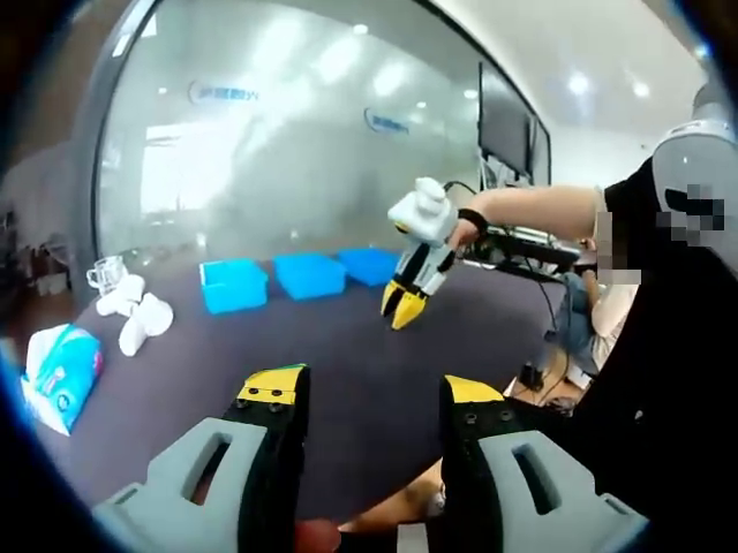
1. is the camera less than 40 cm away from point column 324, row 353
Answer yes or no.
yes
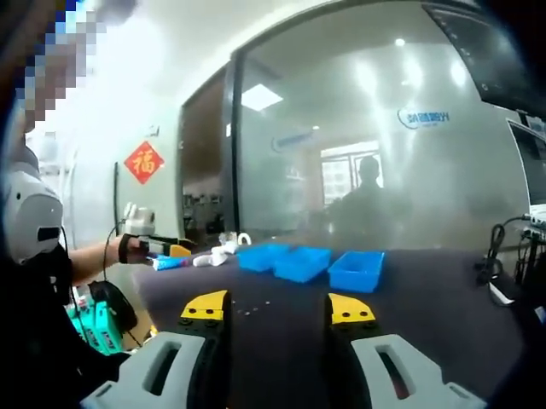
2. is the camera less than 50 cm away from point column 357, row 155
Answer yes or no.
no
